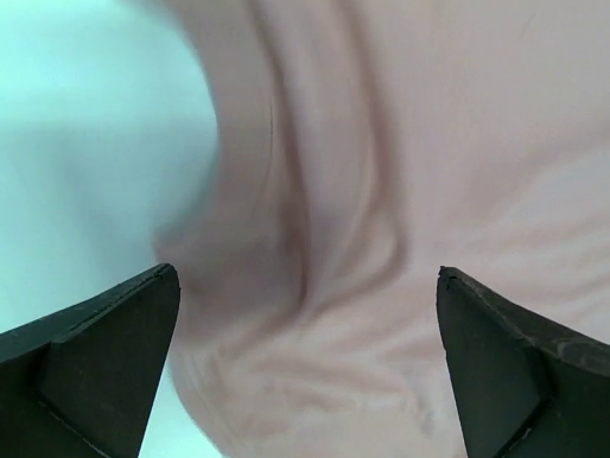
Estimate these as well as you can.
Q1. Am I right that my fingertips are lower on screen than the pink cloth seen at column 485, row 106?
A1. yes

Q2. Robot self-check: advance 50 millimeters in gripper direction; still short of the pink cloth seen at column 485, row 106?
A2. yes

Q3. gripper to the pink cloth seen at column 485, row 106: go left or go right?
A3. right

